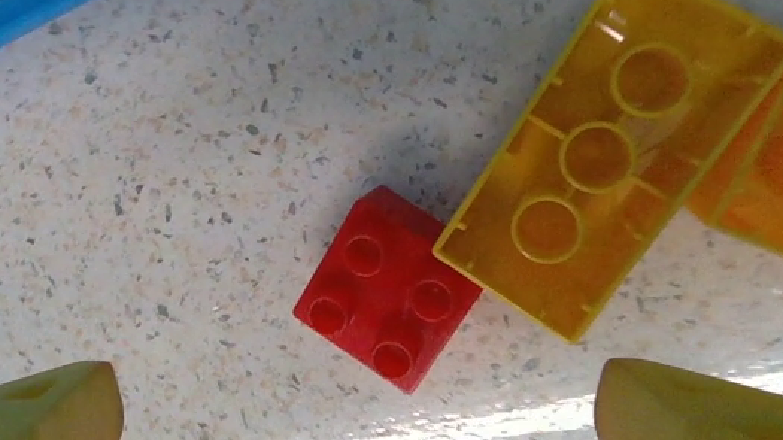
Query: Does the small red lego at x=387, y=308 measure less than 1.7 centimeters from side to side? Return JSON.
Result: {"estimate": false}
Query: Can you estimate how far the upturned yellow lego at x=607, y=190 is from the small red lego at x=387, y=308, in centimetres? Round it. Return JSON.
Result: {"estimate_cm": 5}
